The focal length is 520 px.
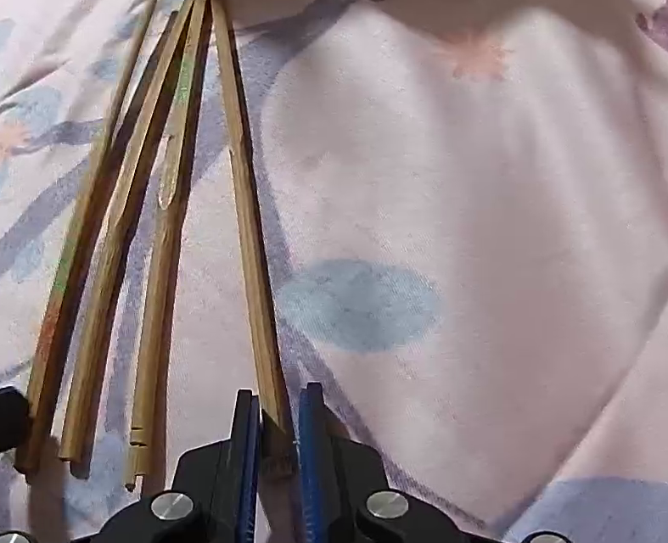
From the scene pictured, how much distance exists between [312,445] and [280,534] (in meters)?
0.034

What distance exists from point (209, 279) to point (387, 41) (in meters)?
0.115

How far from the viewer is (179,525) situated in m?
0.071

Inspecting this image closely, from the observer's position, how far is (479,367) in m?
0.128

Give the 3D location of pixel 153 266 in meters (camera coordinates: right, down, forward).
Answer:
(-0.054, -0.001, 0.150)

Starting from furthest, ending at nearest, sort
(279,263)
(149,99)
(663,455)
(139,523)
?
(149,99), (279,263), (663,455), (139,523)

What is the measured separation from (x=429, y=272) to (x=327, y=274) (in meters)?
0.028

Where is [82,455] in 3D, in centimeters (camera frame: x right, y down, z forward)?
(-6.8, 5.1, 12.4)

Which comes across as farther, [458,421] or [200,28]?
[200,28]

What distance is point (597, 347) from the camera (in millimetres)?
126

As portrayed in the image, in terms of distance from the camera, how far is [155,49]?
201 millimetres

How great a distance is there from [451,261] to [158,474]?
3.79 inches

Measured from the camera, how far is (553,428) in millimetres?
118

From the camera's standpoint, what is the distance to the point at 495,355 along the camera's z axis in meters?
0.128

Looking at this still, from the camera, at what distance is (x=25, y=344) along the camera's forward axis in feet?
0.465

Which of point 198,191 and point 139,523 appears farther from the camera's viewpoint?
point 198,191

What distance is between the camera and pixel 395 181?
6.14 inches

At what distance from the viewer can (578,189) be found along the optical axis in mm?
148

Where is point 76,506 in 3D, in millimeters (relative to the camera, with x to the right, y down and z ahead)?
(-68, 64, 118)

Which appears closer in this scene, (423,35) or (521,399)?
(521,399)

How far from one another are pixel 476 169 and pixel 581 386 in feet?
0.236

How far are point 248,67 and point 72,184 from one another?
80 mm

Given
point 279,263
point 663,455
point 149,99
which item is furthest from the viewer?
point 149,99
